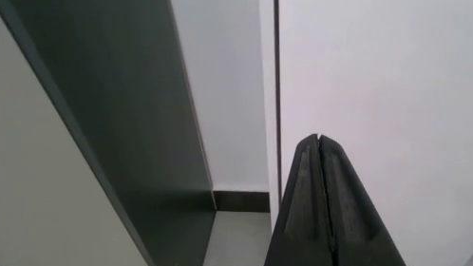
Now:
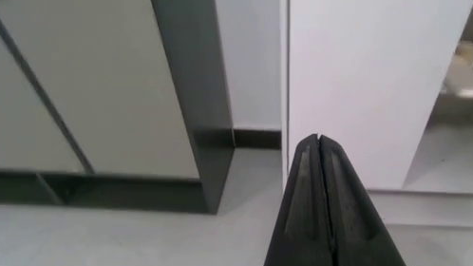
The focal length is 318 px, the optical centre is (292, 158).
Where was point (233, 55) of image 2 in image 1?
[205, 106]
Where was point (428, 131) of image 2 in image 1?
hidden
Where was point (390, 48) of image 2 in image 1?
[444, 150]
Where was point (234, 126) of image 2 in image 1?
[213, 188]
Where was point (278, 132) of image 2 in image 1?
[267, 193]
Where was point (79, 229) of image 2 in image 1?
out of view
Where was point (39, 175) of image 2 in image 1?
out of view
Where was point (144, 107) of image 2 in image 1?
[59, 219]
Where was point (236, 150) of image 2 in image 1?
[218, 214]
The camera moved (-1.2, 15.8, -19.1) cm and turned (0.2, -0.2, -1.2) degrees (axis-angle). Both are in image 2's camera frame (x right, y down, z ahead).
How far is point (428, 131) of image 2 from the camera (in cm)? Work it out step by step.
Same point in image 1: hidden, so can't triangulate
Depth by eye ≈ 81.3 cm
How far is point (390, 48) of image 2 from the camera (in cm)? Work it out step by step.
Same point in image 1: (444, 150)
Lens distortion: small
Corrected for the turn = (444, 150) rotated by (-0.2, 0.2, 1.2) degrees = (445, 154)
Shift in y = 154 - 48 = 106 px
Pixels from centre = 154 - 158 = -4 px
Depth = (focal length · move down - pixels from centre · move ahead) / shift = (318 · 15.8 - (-4) · (-19.1)) / 106 = (5024.4 - 76.4) / 106 = 4948 / 106 = 46.7 cm
